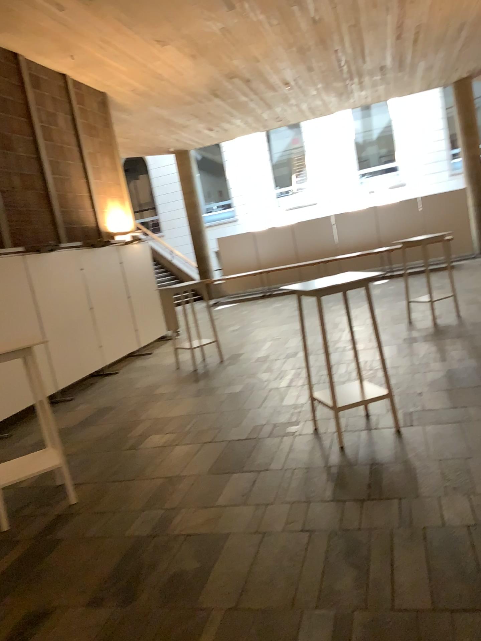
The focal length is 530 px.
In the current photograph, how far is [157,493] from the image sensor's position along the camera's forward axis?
3.67m

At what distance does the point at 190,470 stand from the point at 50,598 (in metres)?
1.42

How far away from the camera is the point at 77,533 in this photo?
3.30 meters

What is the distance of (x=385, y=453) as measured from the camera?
12.0 ft

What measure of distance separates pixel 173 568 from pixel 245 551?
38 cm

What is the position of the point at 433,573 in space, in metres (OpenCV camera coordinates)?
(0.86, 1.15, 2.35)

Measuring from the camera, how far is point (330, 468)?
11.8 ft

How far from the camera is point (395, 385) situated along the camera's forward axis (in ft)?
16.2

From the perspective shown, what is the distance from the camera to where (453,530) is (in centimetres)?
264

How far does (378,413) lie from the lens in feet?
14.5

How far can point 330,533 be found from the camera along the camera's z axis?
2816mm

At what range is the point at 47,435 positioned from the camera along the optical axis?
3768mm

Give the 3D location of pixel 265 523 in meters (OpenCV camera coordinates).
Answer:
(0.15, 1.19, 3.03)

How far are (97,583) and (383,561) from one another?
144 cm

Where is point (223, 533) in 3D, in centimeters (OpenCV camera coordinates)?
(-9, 124, 300)
